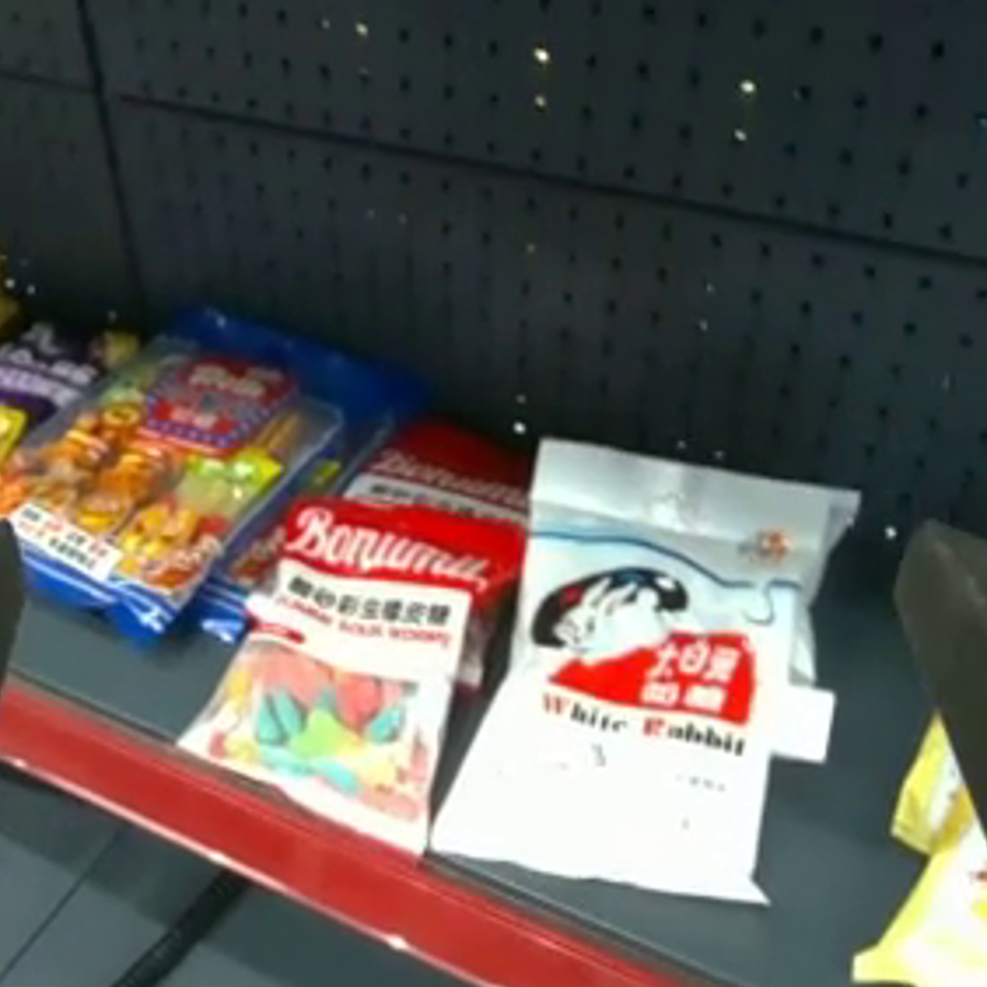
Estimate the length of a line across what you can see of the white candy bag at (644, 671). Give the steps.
Real size ≈ 14.1 cm
Opposite edges: (515, 647), (831, 707)
Apparent size = √((831 - 515)² + (707 - 647)²) = 322 px
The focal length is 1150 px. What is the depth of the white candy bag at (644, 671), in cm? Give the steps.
Distance from the camera = focal length × real size / apparent size = 1150 × 14.1 / 322 = 50.4 cm
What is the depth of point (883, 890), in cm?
47.4
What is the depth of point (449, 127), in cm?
58.6
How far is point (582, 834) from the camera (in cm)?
48.5
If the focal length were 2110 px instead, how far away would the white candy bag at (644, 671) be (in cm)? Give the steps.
Distance from the camera = focal length × real size / apparent size = 2110 × 14.1 / 322 = 92.4 cm
